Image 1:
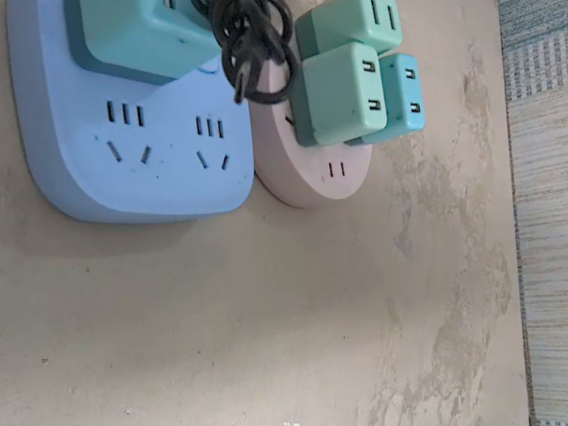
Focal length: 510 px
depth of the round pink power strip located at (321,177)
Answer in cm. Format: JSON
{"value_cm": 30.3}

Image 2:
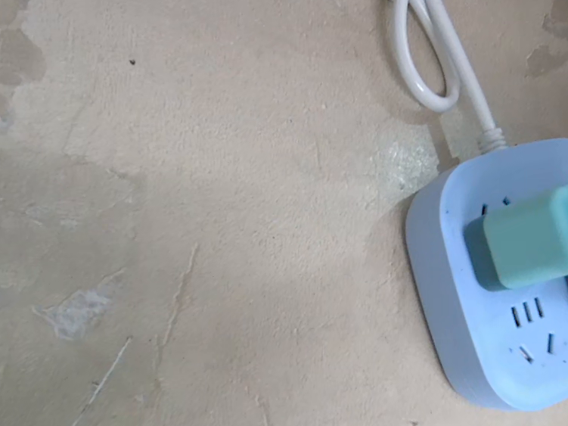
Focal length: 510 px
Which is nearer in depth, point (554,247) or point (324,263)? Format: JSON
{"value": "point (554,247)"}

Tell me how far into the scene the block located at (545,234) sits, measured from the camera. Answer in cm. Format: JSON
{"value_cm": 16.7}

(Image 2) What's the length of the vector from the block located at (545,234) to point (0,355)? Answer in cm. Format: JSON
{"value_cm": 18.3}

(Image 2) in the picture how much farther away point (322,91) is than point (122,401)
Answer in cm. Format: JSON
{"value_cm": 5.3}

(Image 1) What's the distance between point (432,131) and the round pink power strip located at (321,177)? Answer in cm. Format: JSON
{"value_cm": 24.0}

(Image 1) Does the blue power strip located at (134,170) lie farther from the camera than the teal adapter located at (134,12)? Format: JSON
{"value": true}

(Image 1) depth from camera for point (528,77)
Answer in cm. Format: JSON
{"value_cm": 71.9}

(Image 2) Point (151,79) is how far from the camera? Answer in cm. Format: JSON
{"value_cm": 20.5}

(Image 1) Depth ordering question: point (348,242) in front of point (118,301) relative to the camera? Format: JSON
{"value": false}

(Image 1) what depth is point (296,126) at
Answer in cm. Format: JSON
{"value_cm": 29.1}

